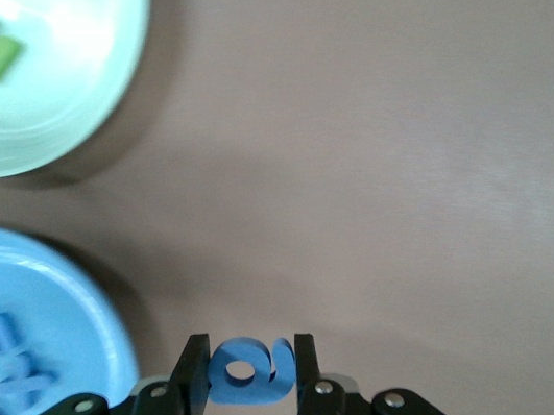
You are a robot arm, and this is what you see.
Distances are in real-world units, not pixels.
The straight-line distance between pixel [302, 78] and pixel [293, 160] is 4.7cm.
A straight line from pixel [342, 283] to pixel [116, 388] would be 15.4cm long.
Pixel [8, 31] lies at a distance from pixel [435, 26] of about 25.1cm.
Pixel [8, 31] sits 24.0cm from the camera.
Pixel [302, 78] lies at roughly 23.3cm from the camera.
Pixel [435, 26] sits 22.5cm from the camera.
